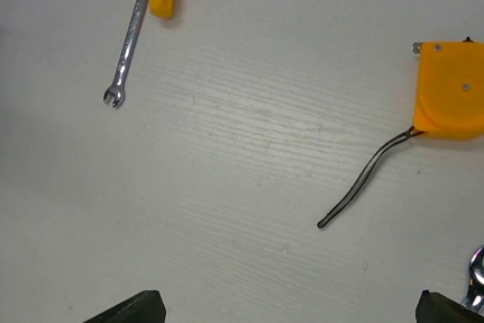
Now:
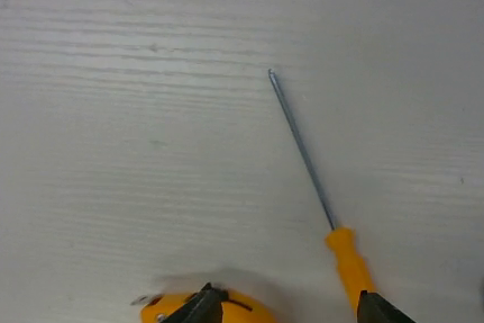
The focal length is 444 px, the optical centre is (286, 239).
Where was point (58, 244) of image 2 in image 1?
[358, 19]
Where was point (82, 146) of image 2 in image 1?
out of view
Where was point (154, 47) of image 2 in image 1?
out of view
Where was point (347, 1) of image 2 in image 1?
out of view
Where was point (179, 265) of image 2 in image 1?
[440, 39]
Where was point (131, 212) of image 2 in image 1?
[416, 3]
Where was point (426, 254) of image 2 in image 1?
out of view
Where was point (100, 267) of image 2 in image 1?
[382, 36]
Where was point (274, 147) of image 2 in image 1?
out of view
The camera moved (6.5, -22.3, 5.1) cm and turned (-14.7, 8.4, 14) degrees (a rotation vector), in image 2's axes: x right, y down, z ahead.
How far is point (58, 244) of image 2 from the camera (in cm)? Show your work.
Match in image 1: (358, 19)
Lens distortion: small
Without the rotation = (358, 19) rotated by (14.7, -8.4, -14) degrees = (219, -151)
Shift in y = -151 - 244 = -395 px
Pixels from centre = -151 - 239 = -390 px
Depth = (focal length * move down - pixels from centre * move ahead) / shift = (444 * (-22.3) - (-390) * 5.1) / (-395) = (-9901.2 - (-1989)) / (-395) = -7912.2 / (-395) = 20.0 cm
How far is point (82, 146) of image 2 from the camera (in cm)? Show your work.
Match in image 1: out of view, so can't triangulate
Estimated depth: about 19.1 cm
